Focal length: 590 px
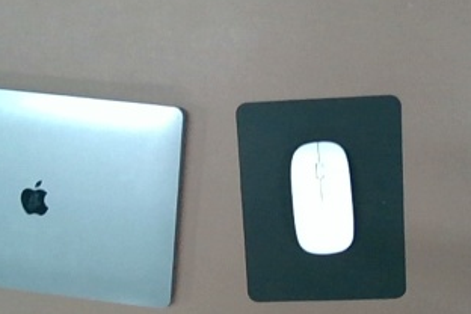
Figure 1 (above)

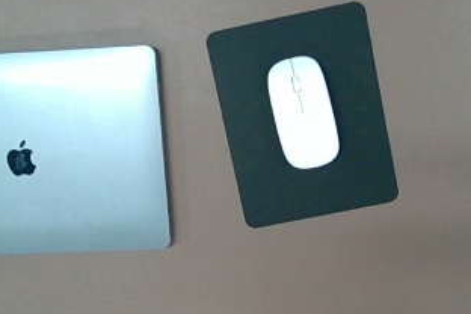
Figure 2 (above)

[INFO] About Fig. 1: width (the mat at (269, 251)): 16.6 cm
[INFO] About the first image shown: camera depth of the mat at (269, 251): 60.9 cm
